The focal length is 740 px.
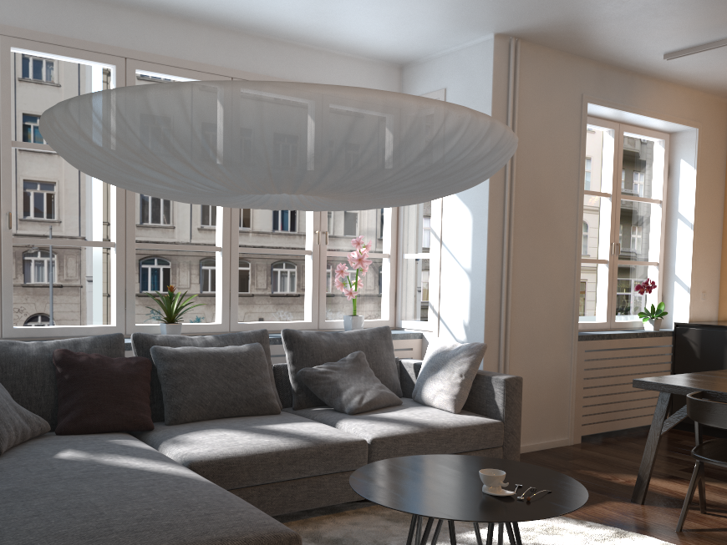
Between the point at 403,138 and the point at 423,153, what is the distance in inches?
4.2

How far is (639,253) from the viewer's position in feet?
166

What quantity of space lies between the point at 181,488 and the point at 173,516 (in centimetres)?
30

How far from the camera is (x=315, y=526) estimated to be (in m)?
3.46

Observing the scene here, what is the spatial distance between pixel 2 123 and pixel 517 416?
3303 millimetres

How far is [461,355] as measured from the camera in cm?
436

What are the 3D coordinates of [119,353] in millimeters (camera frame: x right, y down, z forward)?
(-1271, 423, 3815)

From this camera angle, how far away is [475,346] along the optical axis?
14.3ft

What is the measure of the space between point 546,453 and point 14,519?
148 inches

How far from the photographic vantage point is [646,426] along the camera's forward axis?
6.16 metres

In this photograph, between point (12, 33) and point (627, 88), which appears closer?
point (12, 33)

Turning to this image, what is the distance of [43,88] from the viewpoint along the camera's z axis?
54.2 m

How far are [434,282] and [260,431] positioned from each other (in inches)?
83.2

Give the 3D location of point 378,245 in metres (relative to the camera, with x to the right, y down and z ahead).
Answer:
(1.13, -1.93, 54.49)

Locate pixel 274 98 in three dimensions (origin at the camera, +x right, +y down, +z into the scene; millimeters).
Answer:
(-201, -390, 1694)

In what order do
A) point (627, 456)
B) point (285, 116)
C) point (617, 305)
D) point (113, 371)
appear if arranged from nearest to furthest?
point (285, 116) < point (113, 371) < point (627, 456) < point (617, 305)

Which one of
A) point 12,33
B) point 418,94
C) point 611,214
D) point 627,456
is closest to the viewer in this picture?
point 12,33

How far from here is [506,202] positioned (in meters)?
4.94

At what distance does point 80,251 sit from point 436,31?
54.0 metres

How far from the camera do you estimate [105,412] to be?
3.48m

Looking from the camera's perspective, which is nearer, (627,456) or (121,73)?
(121,73)

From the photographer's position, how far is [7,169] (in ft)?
13.3

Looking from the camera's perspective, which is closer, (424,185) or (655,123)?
(424,185)
